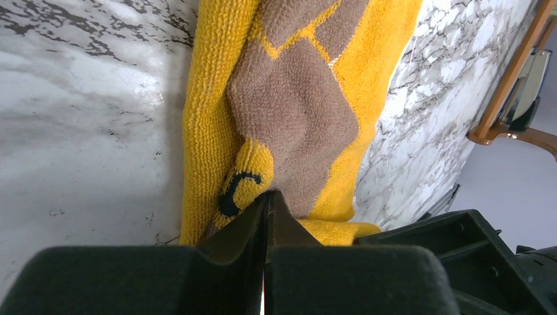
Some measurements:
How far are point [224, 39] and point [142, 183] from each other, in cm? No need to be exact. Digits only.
6
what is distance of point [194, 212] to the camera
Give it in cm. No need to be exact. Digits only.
12
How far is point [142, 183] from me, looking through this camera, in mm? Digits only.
103
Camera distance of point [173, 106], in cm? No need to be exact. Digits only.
10
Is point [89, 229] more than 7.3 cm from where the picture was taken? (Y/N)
Y
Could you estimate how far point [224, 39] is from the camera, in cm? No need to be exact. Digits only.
9
